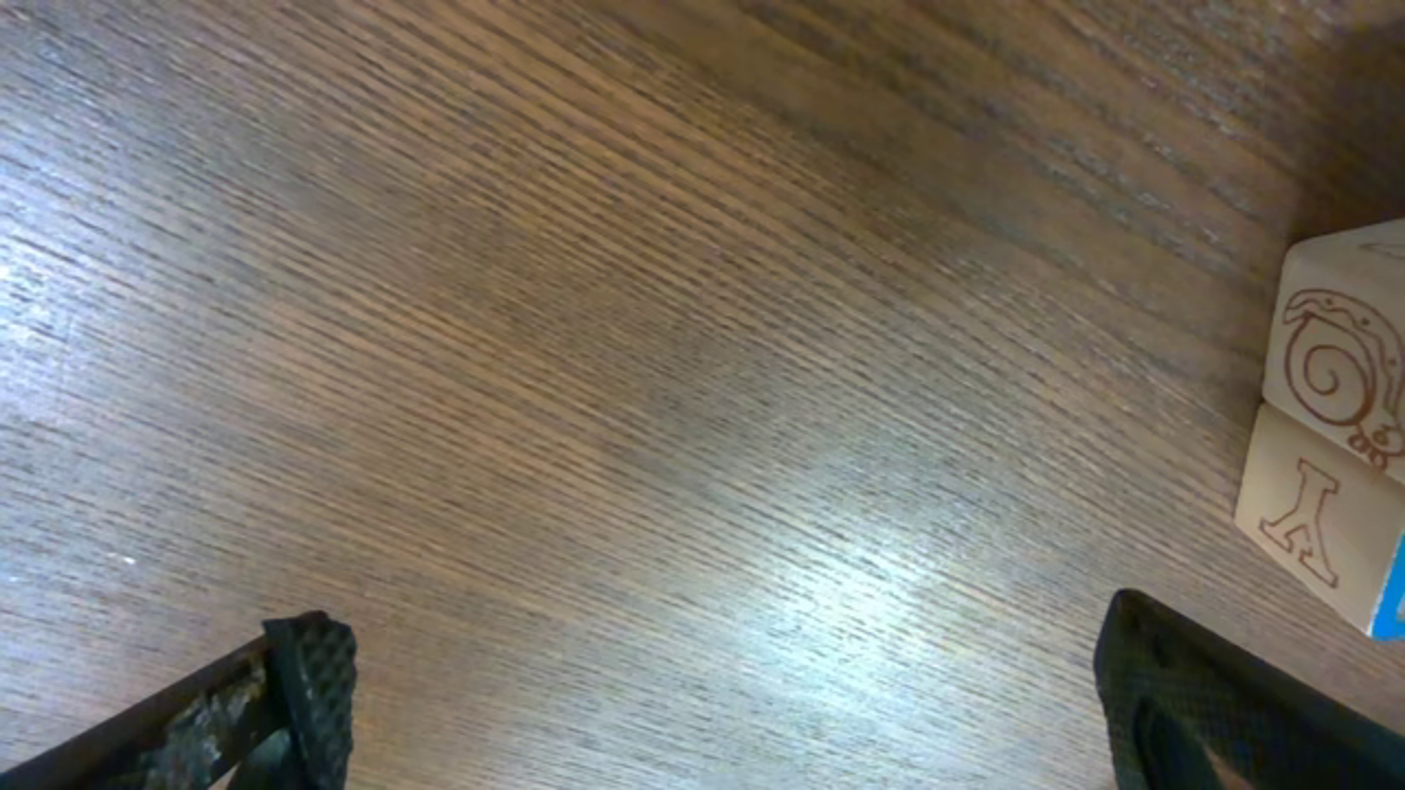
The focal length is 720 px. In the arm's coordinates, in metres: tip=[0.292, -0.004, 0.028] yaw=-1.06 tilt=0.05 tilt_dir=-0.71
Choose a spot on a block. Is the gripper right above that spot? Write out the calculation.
Block: at (1320, 512)
Going straight down, the gripper lands at: (687, 484)
Offset right in the picture ~ 0.107 m
Offset up in the picture ~ 0.004 m
Picture right, in the arm's axes = (cos(yaw), sin(yaw)) = (cos(-1.06), sin(-1.06)) = (0.489, -0.872)
Picture up, in the arm's axes = (-sin(yaw), cos(yaw)) = (0.872, 0.489)
Move = offset right * picture right + offset up * picture up = 0.107 * (0.489, -0.872) + 0.004 * (0.872, 0.489) = (0.056, -0.091) m
New position = tip + move = (0.292, -0.004) + (0.056, -0.091) = (0.348, -0.095) m
Distance to move = sqrt(0.056**2 + (-0.091)**2) = 0.107 m
Lined up (within 0.02 m)? 0.107 >= 0.02, so no
